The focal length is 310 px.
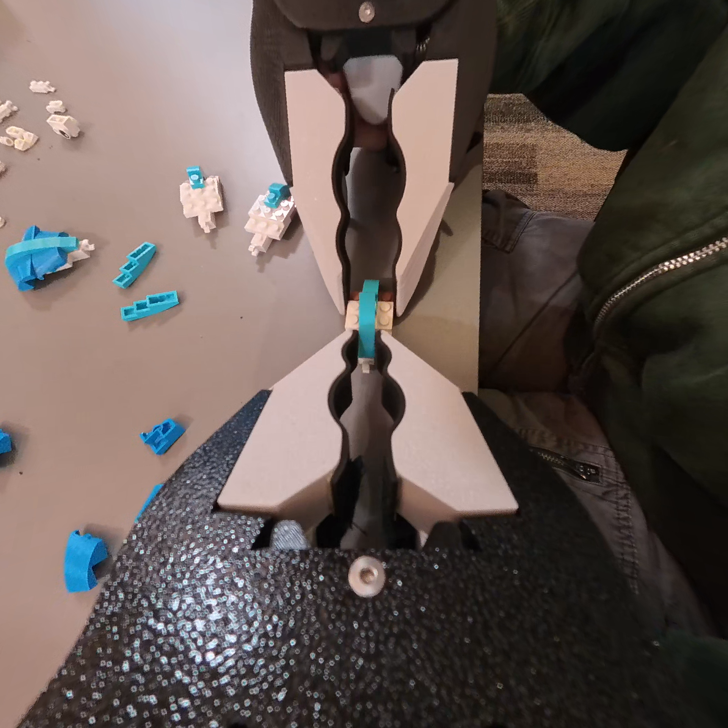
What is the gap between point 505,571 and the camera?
0.05 metres

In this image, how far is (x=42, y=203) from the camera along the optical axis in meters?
0.22

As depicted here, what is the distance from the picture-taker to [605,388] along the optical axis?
208mm

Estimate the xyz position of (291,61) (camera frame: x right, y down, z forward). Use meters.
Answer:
(-0.029, -0.120, 0.121)

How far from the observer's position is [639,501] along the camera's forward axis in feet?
0.64

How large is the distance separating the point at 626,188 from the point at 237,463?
25.9cm

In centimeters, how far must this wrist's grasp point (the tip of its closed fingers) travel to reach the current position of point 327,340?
2.5

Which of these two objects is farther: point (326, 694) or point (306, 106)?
point (306, 106)

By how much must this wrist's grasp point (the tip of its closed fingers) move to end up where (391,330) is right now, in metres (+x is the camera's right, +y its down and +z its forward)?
(0.014, -0.002, 0.005)

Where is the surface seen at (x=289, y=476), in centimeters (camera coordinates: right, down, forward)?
(-1.7, 2.6, 7.0)

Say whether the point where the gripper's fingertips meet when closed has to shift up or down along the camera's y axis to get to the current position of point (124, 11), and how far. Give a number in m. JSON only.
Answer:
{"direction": "up", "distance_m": 0.331}

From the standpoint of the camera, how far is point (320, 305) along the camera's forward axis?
0.571 feet

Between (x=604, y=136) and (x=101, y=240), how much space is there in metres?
0.37

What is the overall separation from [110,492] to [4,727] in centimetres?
8.9

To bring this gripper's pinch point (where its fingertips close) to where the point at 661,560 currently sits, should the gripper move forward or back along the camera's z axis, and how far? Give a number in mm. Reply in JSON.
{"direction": "forward", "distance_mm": 28}

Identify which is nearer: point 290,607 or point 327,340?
point 290,607

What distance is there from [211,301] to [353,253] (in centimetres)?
8.9

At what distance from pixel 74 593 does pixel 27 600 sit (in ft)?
0.07

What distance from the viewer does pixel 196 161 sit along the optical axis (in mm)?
221

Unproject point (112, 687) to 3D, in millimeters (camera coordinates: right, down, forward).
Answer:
(-32, 41, 39)

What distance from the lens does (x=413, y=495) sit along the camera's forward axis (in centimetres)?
6.9

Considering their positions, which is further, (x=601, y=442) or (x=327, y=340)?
(x=601, y=442)

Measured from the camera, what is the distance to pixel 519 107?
1.15m

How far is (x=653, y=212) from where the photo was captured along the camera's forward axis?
0.553 feet

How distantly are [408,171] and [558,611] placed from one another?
14.6 cm

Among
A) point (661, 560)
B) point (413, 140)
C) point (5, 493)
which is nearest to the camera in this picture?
point (413, 140)

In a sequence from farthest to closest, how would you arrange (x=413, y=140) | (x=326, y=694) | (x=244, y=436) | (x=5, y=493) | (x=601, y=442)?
(x=601, y=442) → (x=5, y=493) → (x=413, y=140) → (x=244, y=436) → (x=326, y=694)
